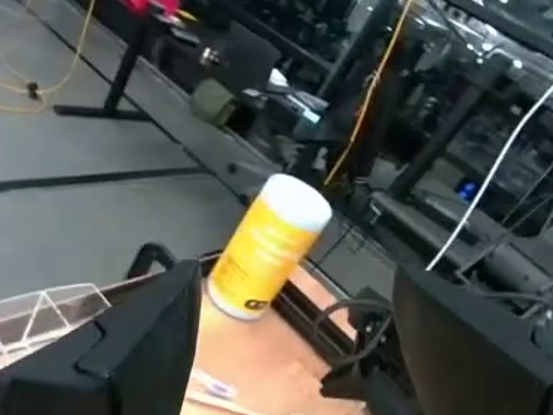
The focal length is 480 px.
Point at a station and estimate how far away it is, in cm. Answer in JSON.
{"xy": [9, 323], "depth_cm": 46.8}
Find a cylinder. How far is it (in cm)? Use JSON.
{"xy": [269, 244], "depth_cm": 69.3}
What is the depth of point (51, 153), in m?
2.490
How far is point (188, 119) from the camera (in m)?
3.898
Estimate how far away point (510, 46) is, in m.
3.193
